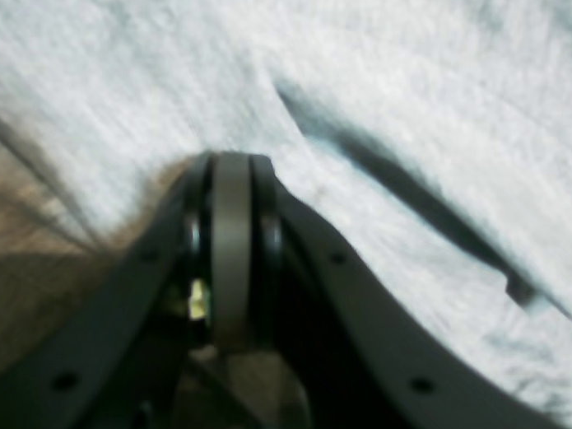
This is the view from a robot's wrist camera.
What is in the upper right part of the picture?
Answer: Folded, rumpled cloth
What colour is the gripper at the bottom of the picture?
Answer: The gripper is black.
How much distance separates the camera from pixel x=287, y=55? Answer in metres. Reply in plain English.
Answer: It's roughly 0.105 m from the lens.
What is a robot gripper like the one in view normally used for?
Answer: It is used for grasping and holding objects.
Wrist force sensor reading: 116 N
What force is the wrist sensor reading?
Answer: The wrist force sensor is reading 116 N.
